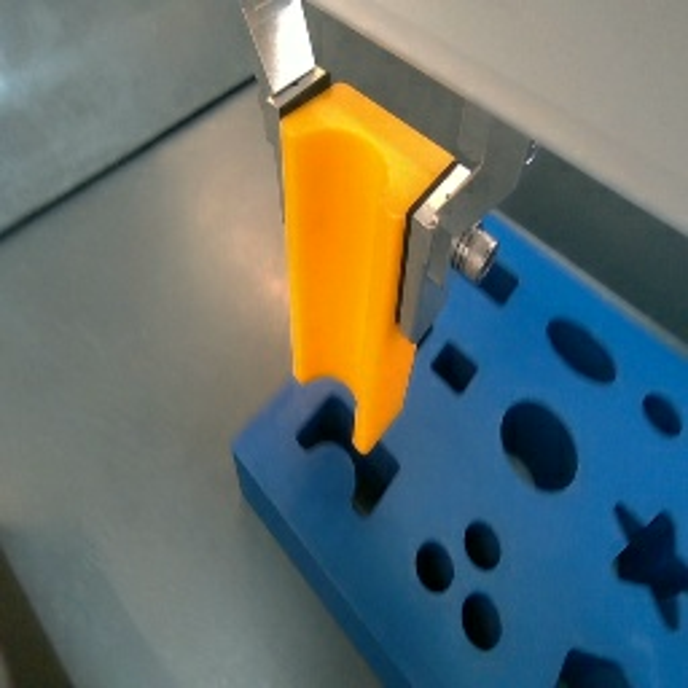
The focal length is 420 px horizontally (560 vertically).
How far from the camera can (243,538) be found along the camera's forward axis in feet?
0.813

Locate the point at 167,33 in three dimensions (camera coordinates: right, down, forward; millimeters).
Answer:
(-168, -232, 415)

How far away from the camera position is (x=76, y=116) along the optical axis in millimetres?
370

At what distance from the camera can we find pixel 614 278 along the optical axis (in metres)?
0.352

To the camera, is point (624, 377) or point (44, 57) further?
point (44, 57)

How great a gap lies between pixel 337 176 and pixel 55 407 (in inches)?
9.83

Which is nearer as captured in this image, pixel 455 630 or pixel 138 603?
pixel 455 630

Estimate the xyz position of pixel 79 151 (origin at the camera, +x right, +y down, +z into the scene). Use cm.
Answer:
(-23.0, -12.9, 37.2)

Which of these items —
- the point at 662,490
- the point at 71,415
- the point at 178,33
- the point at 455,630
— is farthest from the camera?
the point at 178,33

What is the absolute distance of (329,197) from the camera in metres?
0.136

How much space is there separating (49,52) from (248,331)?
0.855 feet

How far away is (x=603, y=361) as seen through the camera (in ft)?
0.882

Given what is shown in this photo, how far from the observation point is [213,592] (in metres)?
0.234

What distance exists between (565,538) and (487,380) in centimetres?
7.5

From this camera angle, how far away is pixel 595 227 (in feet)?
1.138

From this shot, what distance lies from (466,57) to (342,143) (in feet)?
0.171

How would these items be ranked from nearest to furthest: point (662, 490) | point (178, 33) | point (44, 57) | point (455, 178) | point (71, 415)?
point (455, 178)
point (662, 490)
point (71, 415)
point (44, 57)
point (178, 33)

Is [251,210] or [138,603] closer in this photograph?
[138,603]

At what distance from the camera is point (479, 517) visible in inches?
8.32

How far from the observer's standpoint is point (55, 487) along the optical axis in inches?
10.02

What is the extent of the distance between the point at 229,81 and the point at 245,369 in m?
0.279

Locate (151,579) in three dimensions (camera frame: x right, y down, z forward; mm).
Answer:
(-104, 100, 235)

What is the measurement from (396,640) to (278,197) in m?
0.296
